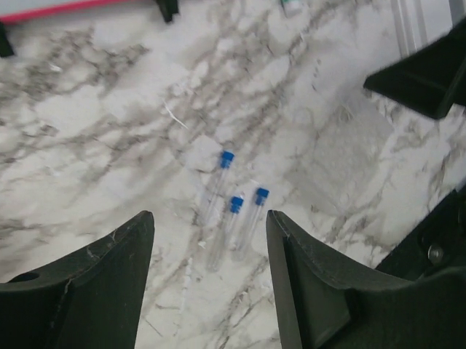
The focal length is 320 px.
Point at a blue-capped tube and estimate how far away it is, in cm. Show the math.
Position in the image: (229, 221)
Endpoints: (211, 270), (237, 196)
Size in pixels = sqrt((237 - 211)^2 + (270 - 196)^2) = 78 px
True size: about 8.5 cm
Distance = focal length * true size / size in pixels = 320 * 8.5 / 78 = 34.9 cm
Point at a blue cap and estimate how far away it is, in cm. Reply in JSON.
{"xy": [227, 156], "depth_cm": 34.3}
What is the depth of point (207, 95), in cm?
34.3
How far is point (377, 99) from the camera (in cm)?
42.8
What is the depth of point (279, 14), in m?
0.375
